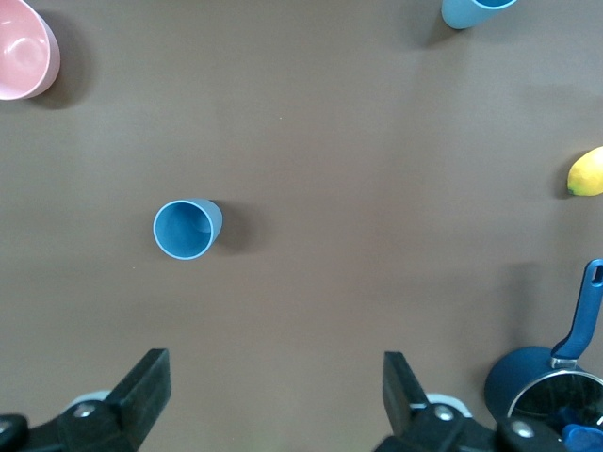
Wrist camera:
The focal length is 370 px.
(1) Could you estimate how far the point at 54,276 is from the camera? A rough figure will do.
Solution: 60 centimetres
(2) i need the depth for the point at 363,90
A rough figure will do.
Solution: 54 centimetres
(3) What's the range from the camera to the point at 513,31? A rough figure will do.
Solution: 52 centimetres
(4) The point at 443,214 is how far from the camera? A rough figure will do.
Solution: 57 centimetres
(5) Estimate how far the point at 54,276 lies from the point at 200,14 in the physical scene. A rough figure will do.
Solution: 48 centimetres
